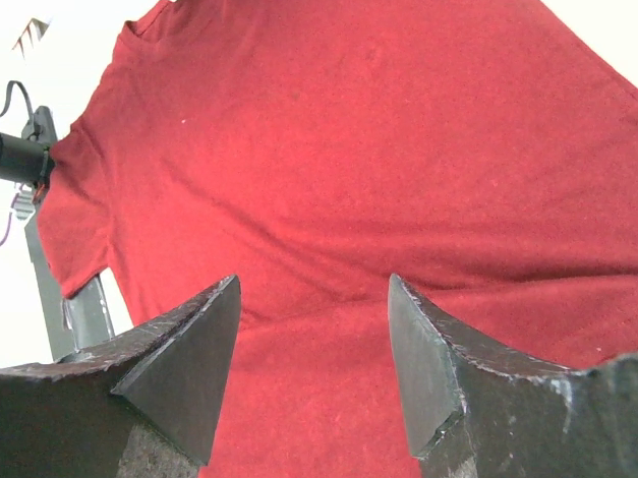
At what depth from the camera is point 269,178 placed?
35.9 centimetres

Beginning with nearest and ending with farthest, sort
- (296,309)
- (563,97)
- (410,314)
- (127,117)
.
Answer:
(410,314) < (563,97) < (296,309) < (127,117)

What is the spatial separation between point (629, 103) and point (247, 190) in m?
0.29

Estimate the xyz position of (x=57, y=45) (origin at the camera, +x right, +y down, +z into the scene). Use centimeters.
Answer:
(-41.0, -30.4, 62.7)

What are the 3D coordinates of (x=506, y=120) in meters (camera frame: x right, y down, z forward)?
(0.124, -0.079, 0.261)

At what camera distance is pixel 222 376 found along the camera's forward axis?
12.6cm

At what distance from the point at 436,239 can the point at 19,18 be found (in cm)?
80.4

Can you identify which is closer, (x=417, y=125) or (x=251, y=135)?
(x=417, y=125)

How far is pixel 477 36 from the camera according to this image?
27.7 cm

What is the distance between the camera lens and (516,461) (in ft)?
0.18

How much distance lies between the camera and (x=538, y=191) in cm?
24.6

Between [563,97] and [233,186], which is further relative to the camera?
[233,186]

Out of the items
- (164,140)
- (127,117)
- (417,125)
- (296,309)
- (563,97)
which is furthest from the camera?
(127,117)

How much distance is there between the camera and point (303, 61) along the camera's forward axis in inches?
14.05

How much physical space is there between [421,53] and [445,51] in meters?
0.02

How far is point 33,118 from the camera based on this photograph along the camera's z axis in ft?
1.99

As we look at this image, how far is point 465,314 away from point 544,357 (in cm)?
5.1

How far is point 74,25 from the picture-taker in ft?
1.99

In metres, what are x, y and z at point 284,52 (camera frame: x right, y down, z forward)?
(-0.032, -0.174, 0.370)

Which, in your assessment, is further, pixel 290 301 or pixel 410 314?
pixel 290 301

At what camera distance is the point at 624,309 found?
213 millimetres

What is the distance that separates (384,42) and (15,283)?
1.996ft

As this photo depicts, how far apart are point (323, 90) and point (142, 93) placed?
26.1 cm
